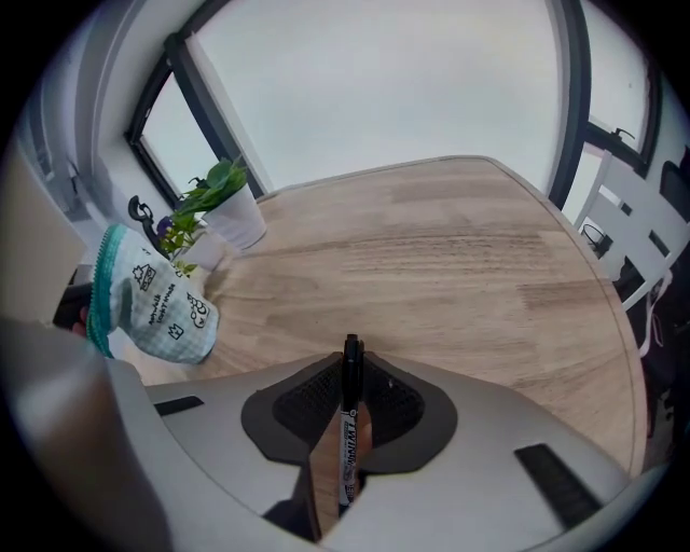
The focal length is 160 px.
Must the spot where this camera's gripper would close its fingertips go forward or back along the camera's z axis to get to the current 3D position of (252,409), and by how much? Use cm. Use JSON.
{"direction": "back", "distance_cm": 6.3}

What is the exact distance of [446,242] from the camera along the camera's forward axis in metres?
0.160

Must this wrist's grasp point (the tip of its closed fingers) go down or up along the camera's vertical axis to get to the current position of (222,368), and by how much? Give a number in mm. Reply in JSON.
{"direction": "down", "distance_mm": 53}

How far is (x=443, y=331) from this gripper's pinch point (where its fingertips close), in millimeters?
79

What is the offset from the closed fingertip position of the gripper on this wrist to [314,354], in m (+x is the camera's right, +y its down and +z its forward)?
(-0.023, 0.015, 0.022)

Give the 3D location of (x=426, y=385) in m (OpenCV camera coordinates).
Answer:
(0.035, 0.050, 0.061)

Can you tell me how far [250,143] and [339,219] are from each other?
90.6 centimetres

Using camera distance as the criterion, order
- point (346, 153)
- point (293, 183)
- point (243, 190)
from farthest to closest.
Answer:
point (293, 183) → point (346, 153) → point (243, 190)

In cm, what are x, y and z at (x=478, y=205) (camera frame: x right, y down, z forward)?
(18.0, -9.7, 18.2)

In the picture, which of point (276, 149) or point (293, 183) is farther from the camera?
point (293, 183)

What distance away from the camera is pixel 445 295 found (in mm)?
126

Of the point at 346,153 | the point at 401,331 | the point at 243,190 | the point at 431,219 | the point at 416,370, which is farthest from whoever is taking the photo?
the point at 346,153

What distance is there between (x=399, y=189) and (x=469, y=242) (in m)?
0.165

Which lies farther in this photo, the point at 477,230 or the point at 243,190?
the point at 243,190

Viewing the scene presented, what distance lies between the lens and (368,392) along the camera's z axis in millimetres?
92

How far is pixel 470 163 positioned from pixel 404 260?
0.342 metres

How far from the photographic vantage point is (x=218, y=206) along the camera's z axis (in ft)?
0.681

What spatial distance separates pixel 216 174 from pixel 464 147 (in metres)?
0.900

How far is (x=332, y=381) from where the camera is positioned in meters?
0.089

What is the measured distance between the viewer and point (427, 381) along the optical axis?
6.4 centimetres

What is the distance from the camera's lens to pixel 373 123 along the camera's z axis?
542 mm

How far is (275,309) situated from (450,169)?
400 millimetres

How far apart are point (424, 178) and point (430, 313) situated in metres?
0.269

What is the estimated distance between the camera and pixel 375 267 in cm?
16.7

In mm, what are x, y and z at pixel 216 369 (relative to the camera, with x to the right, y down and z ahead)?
(-155, 111, 142)

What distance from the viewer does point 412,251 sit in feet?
0.546

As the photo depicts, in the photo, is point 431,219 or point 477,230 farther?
point 431,219
